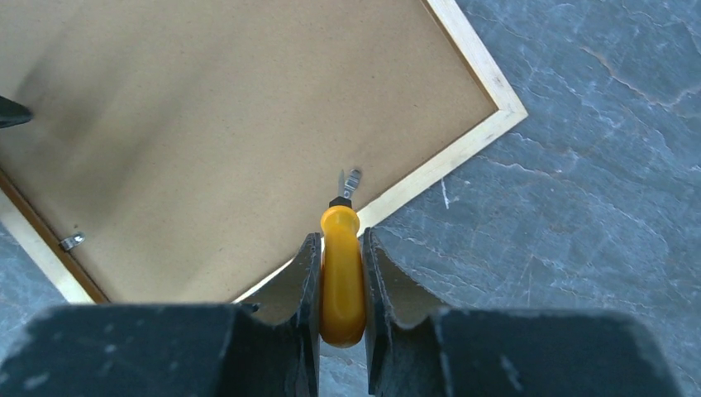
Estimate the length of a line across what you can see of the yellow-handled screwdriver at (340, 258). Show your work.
Physical span ≈ 1.2 cm
Edges: (322, 258), (361, 258)
Apparent span = 361 − 322 = 39 px
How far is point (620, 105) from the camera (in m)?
0.26
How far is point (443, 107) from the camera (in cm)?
25.1
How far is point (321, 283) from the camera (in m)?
0.09
